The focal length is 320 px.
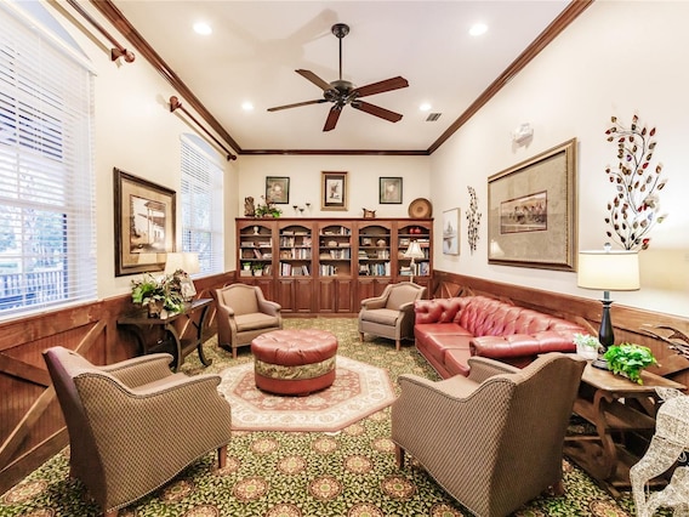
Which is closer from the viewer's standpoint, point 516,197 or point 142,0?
point 142,0

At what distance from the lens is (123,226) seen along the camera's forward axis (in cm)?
283

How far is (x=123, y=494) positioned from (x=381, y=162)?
6.16 meters

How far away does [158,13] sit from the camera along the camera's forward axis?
8.78 feet

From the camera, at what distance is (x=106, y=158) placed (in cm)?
263

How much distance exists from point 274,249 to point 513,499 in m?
5.36

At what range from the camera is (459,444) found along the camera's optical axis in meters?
1.56

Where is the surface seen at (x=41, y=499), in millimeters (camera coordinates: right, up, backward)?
(-1641, -1303, -1718)

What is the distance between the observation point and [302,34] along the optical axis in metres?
2.96

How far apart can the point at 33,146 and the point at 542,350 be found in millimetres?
3690

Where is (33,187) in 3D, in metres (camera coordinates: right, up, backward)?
(-2.03, 0.46, -2.07)

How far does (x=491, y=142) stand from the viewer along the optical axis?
4.08 m

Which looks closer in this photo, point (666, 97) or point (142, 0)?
point (666, 97)

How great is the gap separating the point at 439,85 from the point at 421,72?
0.42 metres

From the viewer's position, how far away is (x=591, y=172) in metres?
2.61

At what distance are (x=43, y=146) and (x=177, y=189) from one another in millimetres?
1819

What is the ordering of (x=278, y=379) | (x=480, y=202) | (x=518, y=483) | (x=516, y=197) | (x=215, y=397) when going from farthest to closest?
(x=480, y=202), (x=516, y=197), (x=278, y=379), (x=215, y=397), (x=518, y=483)

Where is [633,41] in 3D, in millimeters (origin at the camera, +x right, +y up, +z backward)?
(1966, 1475, -2228)

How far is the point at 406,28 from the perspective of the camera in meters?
2.89

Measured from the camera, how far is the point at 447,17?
2.76m

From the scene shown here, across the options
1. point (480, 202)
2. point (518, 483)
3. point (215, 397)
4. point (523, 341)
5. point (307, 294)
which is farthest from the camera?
point (307, 294)

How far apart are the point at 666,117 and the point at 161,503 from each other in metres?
3.71

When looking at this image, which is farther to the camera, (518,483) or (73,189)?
(73,189)
